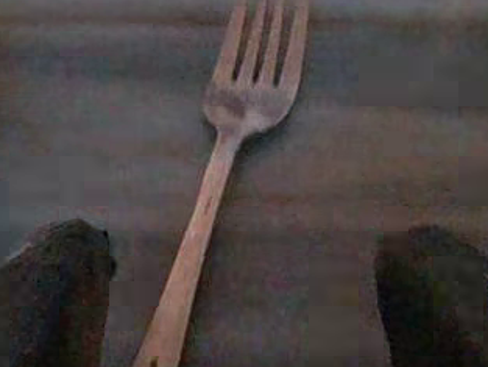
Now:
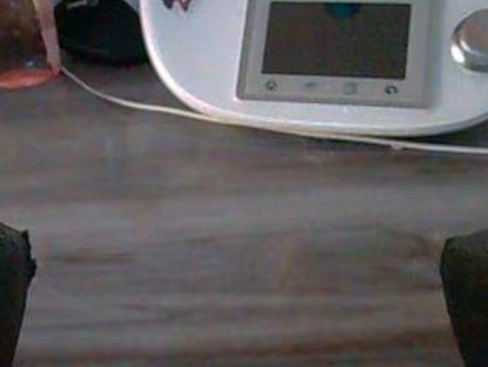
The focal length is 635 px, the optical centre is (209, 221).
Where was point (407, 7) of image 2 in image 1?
out of view
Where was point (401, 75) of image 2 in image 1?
out of view
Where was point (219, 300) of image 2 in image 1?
out of view
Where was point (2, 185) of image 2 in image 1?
out of view
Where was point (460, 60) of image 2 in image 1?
out of view
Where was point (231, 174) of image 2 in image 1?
out of view
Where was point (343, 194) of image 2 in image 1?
out of view
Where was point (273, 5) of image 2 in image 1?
out of view
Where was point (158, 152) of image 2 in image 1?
out of view
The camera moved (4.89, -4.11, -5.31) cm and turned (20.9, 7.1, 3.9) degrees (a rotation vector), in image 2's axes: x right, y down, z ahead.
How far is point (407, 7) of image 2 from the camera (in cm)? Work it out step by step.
In image 1: out of view, so can't triangulate
Estimated depth: about 38.3 cm
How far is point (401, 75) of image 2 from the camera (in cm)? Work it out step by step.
In image 1: out of view, so can't triangulate
Estimated depth: about 37.5 cm
